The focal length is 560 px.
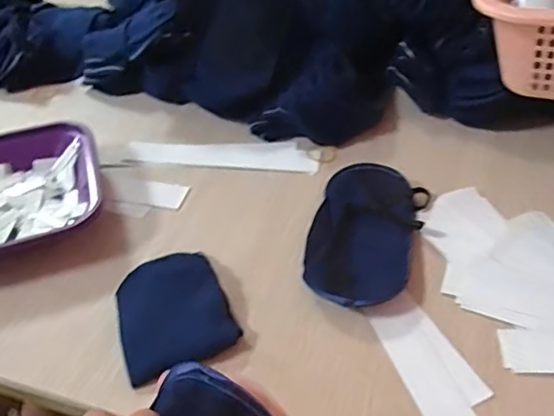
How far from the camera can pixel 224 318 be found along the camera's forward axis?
0.448m

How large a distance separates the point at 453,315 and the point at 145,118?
43.7 centimetres

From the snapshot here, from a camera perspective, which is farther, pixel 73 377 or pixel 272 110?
pixel 272 110

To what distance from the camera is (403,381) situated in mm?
413

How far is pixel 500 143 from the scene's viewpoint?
0.612 meters

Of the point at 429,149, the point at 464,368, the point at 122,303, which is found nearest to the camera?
the point at 464,368

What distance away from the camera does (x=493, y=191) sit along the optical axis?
55.4cm

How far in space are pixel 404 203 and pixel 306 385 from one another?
0.210 meters

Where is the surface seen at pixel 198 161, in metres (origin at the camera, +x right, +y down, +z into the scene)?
(-0.088, -0.052, 0.630)

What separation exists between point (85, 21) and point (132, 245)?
434mm

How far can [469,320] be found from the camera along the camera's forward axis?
0.450 metres

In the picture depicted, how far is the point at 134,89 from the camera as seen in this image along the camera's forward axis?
730 millimetres

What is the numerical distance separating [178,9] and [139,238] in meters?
0.286

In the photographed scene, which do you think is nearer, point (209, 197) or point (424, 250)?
point (424, 250)

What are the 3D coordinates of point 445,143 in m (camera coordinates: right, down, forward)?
(0.185, -0.071, 0.619)

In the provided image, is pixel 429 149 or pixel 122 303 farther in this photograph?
pixel 429 149

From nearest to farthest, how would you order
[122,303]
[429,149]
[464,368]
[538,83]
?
[464,368] → [122,303] → [538,83] → [429,149]

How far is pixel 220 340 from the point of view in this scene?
1.453 feet

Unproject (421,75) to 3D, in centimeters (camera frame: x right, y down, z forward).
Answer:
(16.3, -15.0, 63.8)

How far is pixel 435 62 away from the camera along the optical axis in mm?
629

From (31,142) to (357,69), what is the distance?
0.378m

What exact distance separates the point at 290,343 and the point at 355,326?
54 millimetres

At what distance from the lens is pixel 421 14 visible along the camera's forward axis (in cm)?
63.0
